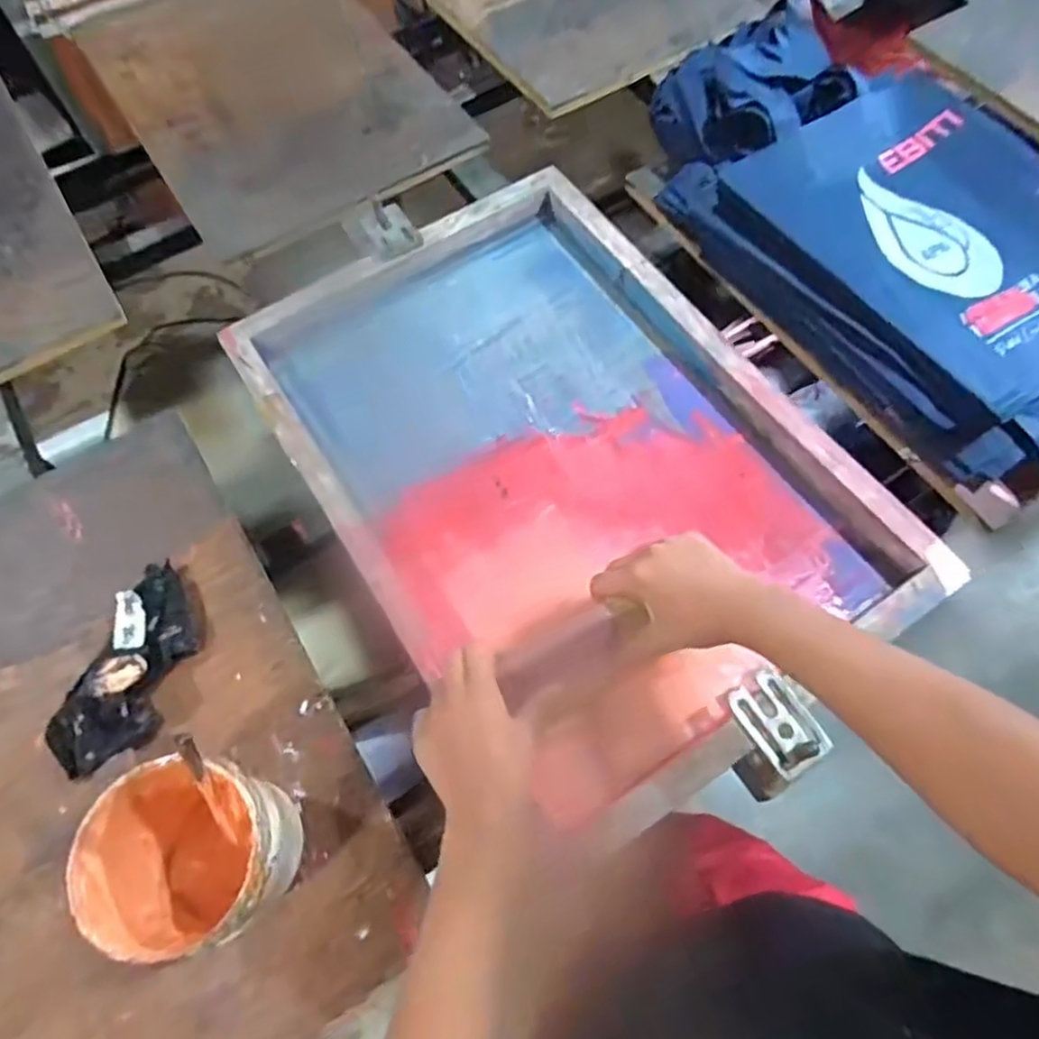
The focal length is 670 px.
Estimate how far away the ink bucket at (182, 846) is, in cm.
49.9
